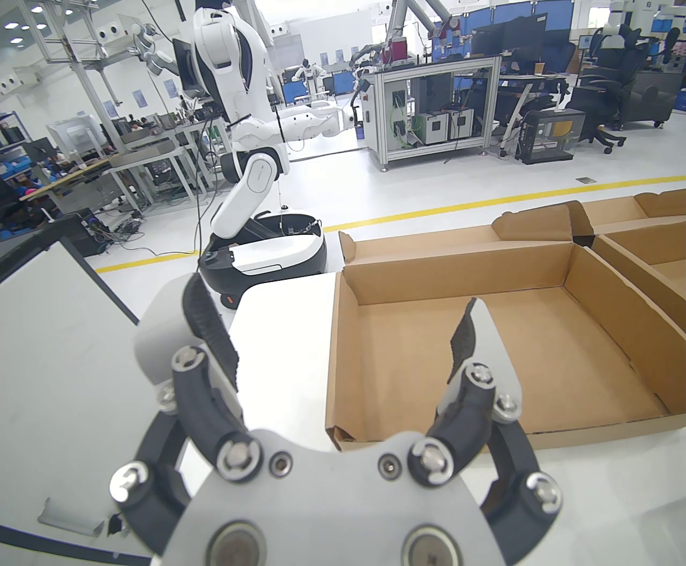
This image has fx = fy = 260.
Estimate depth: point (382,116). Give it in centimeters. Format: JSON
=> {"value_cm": 261.4}
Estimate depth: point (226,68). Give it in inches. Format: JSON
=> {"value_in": 33.3}
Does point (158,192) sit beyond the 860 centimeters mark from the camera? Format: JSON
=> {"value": false}
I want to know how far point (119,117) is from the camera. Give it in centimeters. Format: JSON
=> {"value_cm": 355.1}
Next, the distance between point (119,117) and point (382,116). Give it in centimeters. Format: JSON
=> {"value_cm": 389.9}
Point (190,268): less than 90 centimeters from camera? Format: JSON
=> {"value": false}
